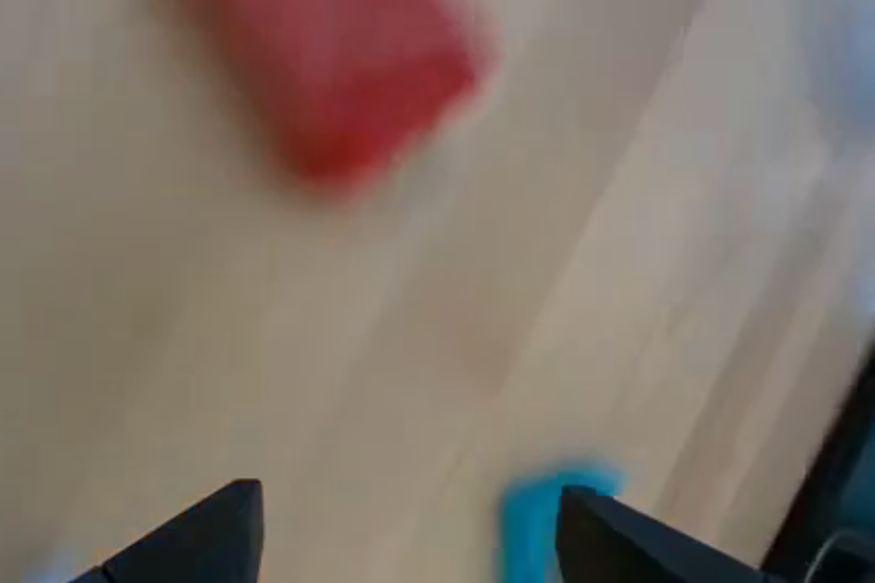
1. teleop check: sideways distance from claw to the red block? Give it in m.
Left 0.007 m.
2. if the hand moves 0.03 m straight ahead, does it still fall short of the red block
a. No
b. Yes
b
